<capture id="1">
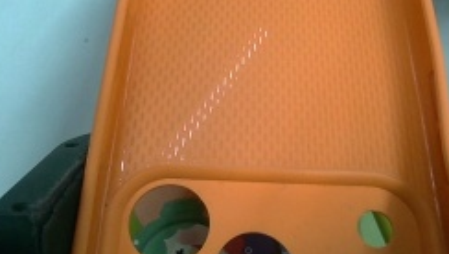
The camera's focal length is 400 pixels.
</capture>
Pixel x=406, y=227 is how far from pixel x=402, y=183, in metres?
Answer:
Approx. 0.008 metres.
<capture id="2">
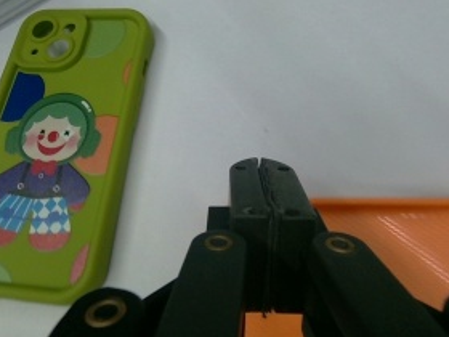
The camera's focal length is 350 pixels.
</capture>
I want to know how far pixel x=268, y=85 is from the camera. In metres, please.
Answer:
Approx. 0.177 metres.
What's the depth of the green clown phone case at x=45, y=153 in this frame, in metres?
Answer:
Approx. 0.164 metres.
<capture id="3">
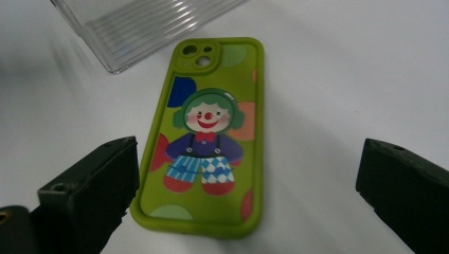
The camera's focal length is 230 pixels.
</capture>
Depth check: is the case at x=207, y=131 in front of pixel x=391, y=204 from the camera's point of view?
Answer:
No.
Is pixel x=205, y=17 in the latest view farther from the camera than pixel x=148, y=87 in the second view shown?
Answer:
Yes.
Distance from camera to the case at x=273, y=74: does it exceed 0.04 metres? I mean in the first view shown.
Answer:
Yes.
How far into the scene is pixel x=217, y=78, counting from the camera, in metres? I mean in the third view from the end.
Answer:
Approx. 0.087 metres.
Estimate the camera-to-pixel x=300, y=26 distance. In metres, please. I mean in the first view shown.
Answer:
Approx. 0.093 metres.
